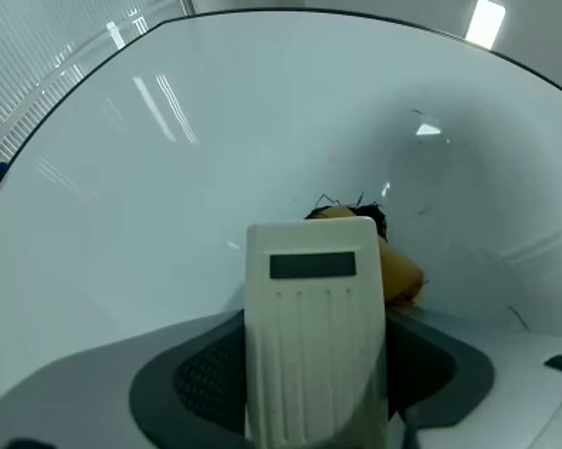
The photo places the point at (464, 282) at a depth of 108 mm.
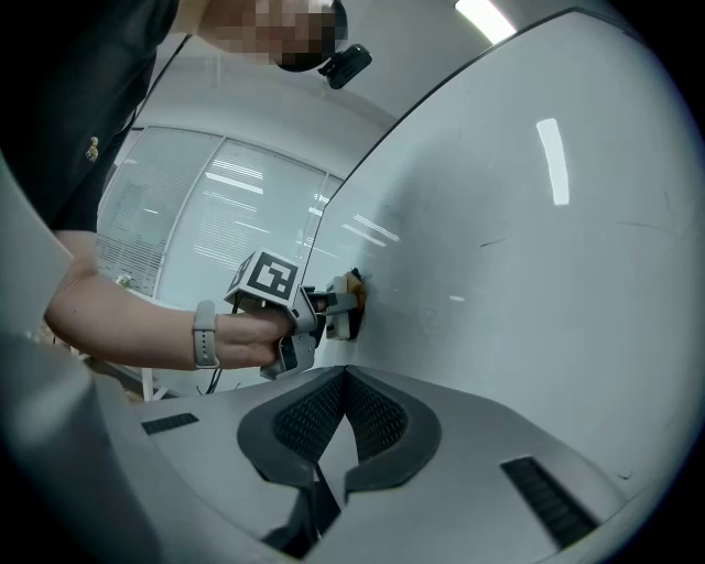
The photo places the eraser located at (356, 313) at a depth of 279 mm.
